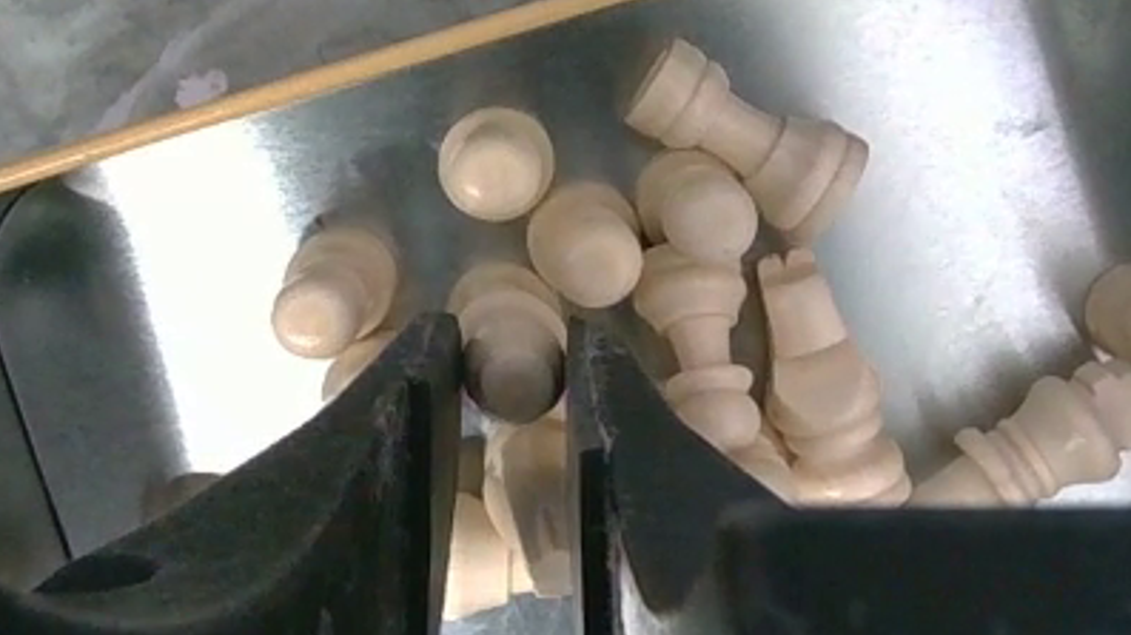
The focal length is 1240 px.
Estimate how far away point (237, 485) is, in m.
0.094
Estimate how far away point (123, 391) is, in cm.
18.5
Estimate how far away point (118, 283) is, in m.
0.183
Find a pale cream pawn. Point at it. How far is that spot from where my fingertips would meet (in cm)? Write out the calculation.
Where the fingertips would meet: at (513, 352), depth ≈ 14.9 cm
Pale cream pawn: at (793, 158), depth ≈ 16.6 cm
Forward = object depth - fingertip depth = 16.6 - 14.9 = 1.7 cm
Right of the fingertips ≈ 3.7 cm
Down from the fingertips ≈ -2.4 cm
Straight-line distance = √(forward² + right² + down²) = √(1.7² + 3.7² + (-2.4)²) = 4.7 cm
